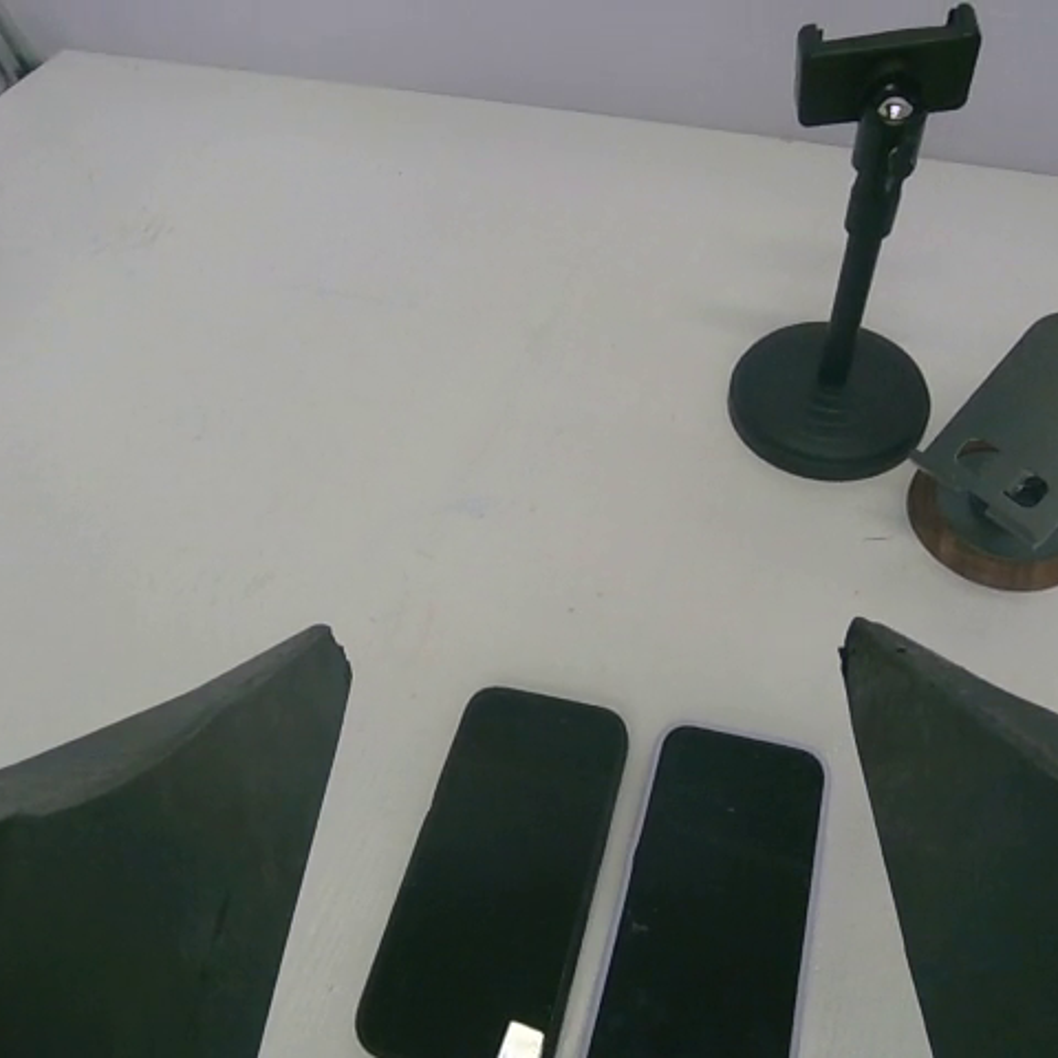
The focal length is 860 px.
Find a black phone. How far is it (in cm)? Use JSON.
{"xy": [479, 948], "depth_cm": 33.2}
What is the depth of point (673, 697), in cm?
39.5
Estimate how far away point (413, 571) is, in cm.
44.3
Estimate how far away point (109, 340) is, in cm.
56.3
